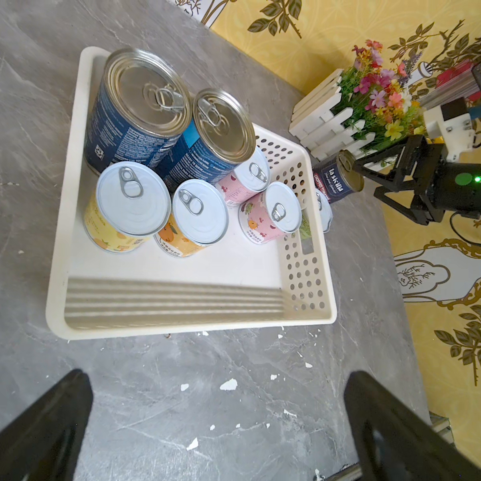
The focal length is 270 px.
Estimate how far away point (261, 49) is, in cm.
59.6
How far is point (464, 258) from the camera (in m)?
0.648
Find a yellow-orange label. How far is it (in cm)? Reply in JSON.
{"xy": [116, 243], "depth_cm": 27.2}
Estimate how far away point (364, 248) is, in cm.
63.0
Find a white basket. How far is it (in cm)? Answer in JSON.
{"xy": [242, 284], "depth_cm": 39.3}
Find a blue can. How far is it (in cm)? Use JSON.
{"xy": [140, 112], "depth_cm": 24.0}
